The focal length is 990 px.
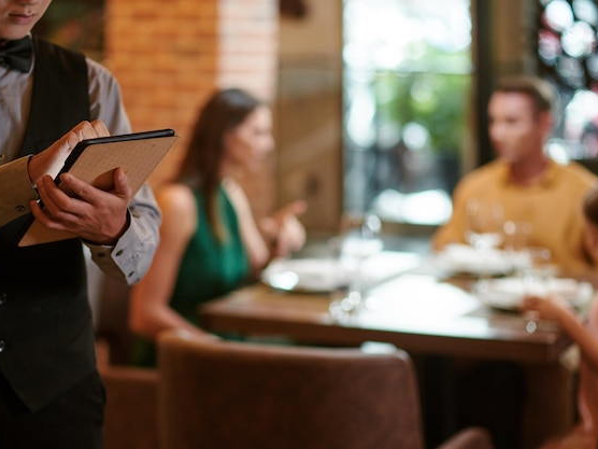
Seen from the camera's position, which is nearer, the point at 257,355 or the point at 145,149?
the point at 145,149

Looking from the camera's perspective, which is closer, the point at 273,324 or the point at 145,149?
the point at 145,149

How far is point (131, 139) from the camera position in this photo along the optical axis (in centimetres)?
121

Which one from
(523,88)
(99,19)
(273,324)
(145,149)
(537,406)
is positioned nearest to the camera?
(145,149)

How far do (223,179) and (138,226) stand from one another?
1.85m

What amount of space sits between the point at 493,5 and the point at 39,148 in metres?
4.29

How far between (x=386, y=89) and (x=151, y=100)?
66.2 inches

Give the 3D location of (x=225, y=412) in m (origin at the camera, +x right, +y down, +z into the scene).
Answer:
(-0.16, 0.42, 2.20)

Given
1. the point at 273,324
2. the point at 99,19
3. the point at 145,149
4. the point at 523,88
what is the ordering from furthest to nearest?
the point at 99,19
the point at 523,88
the point at 273,324
the point at 145,149

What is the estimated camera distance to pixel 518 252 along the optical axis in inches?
120

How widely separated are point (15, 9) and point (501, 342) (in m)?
1.71

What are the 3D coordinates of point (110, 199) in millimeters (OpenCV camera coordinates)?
(-239, -31, 1253)

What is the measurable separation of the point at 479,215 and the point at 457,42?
2460mm

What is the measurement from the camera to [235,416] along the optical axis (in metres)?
2.19

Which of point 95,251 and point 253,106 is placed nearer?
point 95,251

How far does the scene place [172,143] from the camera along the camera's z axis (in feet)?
4.17

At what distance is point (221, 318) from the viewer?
2.92 meters

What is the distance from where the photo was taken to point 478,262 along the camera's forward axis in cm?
344

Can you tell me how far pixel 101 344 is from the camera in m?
4.47

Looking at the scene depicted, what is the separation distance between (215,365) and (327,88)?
12.0 feet

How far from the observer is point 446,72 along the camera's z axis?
5487mm

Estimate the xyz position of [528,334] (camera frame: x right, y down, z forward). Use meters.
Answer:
(0.61, 0.29, 2.65)

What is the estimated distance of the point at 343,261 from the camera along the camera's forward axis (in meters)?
3.34
